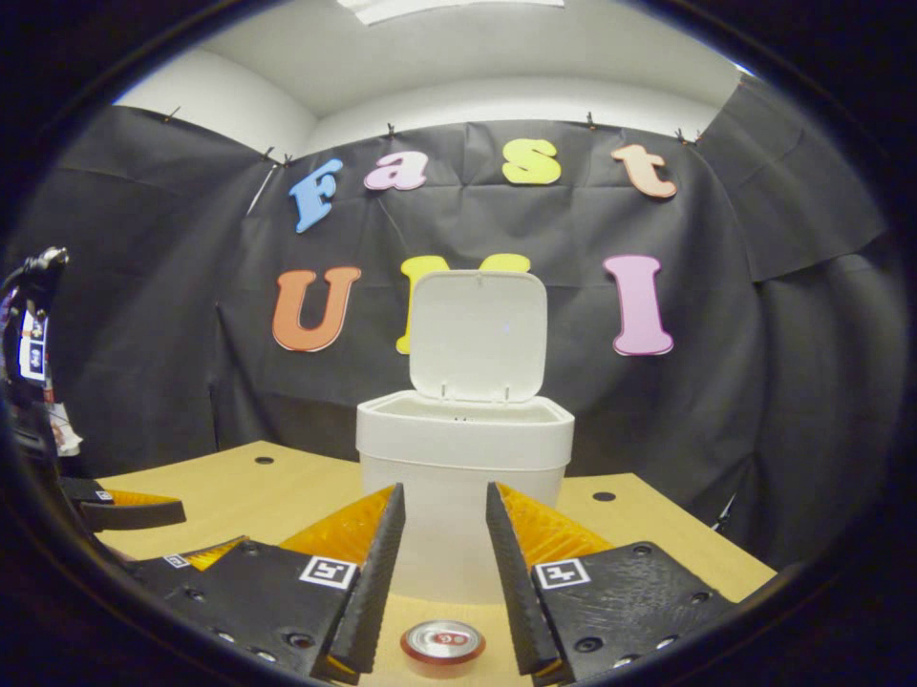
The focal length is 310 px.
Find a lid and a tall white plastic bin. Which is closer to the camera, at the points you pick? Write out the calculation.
Lid: at (479, 308), depth ≈ 41.1 cm
Tall white plastic bin: at (458, 432), depth ≈ 23.5 cm
Compare the depths: 23.5 < 41.1
Closer: tall white plastic bin
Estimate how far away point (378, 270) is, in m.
0.838
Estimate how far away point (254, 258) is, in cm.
91.2
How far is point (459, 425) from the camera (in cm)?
23.5
